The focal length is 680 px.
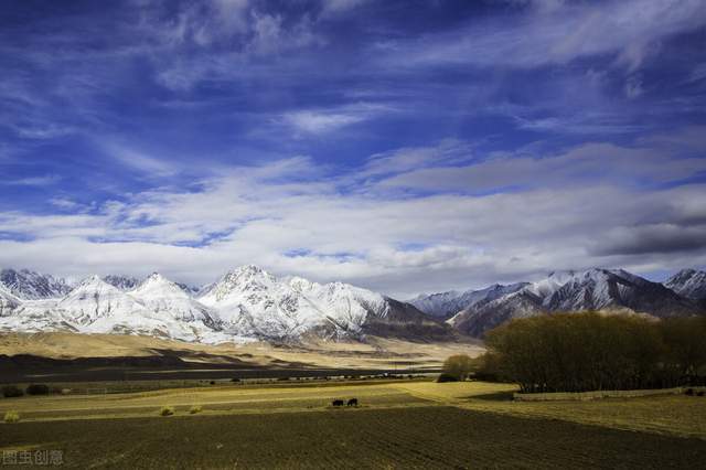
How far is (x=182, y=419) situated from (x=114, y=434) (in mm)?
13568

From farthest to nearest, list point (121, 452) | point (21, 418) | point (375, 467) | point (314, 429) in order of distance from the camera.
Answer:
point (21, 418)
point (314, 429)
point (121, 452)
point (375, 467)

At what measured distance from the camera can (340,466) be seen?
112ft

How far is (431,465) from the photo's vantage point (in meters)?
33.0

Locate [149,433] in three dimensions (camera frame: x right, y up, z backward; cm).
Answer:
(-1669, -1623, -5559)

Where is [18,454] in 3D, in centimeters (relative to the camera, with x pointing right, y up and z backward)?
(-2185, -1429, -4425)

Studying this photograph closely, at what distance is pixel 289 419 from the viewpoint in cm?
6412

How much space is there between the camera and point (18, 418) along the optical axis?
7325cm

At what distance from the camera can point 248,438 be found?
48844 millimetres

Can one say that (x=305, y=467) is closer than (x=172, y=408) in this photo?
Yes

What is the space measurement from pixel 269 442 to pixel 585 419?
25253 mm

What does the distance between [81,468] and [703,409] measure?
166 feet

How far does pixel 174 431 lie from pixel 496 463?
32075 mm

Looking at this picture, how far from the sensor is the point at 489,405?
7475cm

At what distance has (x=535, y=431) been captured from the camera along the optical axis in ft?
153

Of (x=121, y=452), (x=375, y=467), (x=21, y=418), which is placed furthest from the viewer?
(x=21, y=418)

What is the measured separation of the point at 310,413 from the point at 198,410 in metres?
14.9

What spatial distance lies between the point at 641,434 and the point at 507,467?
15980 mm

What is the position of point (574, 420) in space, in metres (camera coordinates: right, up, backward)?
(17.36, -14.59, -53.22)

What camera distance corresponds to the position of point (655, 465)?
102 ft

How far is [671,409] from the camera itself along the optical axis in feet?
198

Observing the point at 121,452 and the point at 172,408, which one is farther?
the point at 172,408

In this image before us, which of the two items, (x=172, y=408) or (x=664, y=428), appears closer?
(x=664, y=428)
